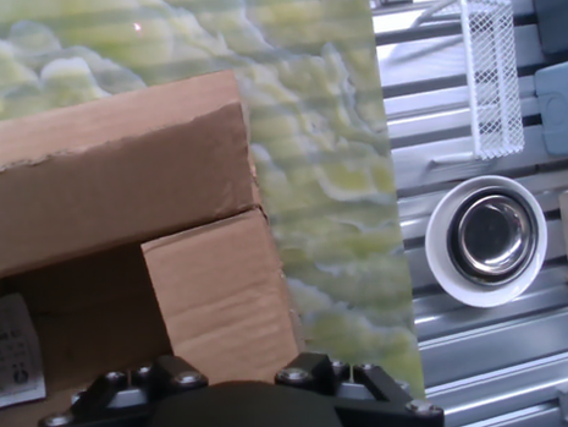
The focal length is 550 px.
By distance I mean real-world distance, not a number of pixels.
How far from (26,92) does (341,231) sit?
9.66 inches

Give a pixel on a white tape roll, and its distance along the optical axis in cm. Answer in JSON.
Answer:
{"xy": [486, 239], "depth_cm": 44.3}

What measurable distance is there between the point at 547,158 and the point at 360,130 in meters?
0.16

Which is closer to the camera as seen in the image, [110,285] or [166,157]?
[166,157]

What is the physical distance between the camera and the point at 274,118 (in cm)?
40.7

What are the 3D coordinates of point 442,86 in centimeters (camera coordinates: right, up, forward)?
(12.4, 10.0, 44.1)

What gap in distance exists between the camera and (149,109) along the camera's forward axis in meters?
0.37

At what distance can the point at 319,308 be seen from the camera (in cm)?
42.5

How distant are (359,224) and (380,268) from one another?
3.9cm

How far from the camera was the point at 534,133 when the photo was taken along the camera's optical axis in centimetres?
46.1

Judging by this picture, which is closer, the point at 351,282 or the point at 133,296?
the point at 133,296

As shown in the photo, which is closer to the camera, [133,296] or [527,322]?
[133,296]

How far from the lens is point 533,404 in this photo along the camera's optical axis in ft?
1.58

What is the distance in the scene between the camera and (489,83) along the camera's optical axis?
42.5 centimetres

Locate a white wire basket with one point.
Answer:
(492, 74)

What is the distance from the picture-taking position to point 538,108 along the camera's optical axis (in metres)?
0.46

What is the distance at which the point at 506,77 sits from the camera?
1.385 feet

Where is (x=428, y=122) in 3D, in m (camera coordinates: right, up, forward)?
(0.113, 0.071, 0.440)

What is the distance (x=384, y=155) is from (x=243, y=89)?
0.12 metres
